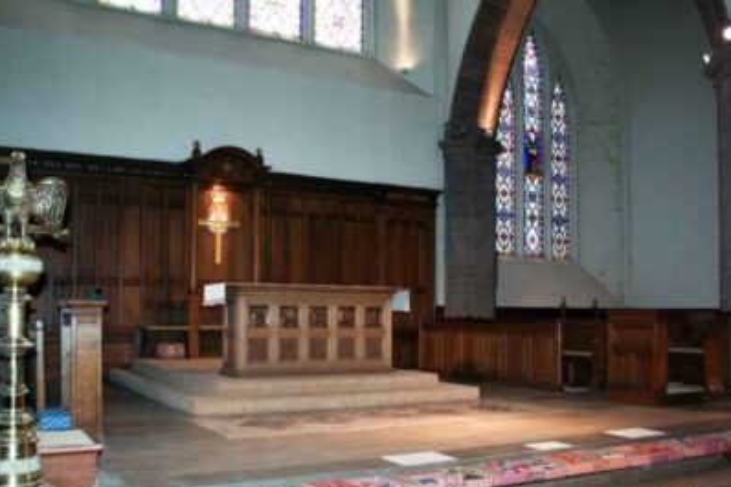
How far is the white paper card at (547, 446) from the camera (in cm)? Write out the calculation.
Edge pixels: (523, 445), (572, 445)
Actual span ≈ 30.4 cm
Span in pixels = 572 - 523 = 49 px
Focal length ≈ 760 px
Depth = focal length * actual span / span in pixels = 760 * 30.4 / 49 = 471.5 cm
